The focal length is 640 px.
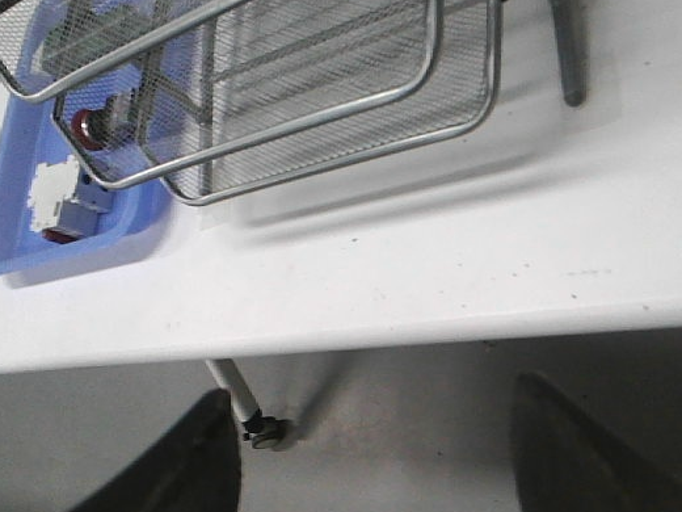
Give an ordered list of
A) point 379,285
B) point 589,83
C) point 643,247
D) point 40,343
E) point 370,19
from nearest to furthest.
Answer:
1. point 643,247
2. point 589,83
3. point 379,285
4. point 370,19
5. point 40,343

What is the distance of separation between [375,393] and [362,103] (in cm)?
113.3

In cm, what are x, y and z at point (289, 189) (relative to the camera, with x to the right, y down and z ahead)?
(-3.6, -4.6, 45.2)

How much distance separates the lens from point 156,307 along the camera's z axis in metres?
0.500

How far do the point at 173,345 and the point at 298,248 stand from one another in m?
0.126

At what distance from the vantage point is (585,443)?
0.086m

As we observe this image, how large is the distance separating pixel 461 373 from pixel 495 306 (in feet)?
3.121

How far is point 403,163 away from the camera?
0.394 meters

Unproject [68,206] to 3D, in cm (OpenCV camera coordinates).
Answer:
(-23.0, -4.2, 56.1)

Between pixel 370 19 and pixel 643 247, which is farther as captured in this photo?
pixel 370 19

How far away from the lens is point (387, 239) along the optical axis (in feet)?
1.263

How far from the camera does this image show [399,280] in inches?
14.61

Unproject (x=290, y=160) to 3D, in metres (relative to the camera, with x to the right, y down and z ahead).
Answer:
(-0.033, -0.063, 0.429)

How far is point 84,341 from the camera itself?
541 mm

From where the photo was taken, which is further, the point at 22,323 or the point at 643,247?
the point at 22,323

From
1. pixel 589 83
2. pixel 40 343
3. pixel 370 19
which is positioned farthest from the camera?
pixel 40 343

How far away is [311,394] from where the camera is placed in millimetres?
1463

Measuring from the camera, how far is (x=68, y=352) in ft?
1.801

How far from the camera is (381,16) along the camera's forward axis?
0.433 meters

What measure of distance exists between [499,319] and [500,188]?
0.072 meters

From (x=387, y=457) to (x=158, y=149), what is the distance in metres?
1.032

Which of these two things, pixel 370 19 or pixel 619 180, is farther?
pixel 370 19
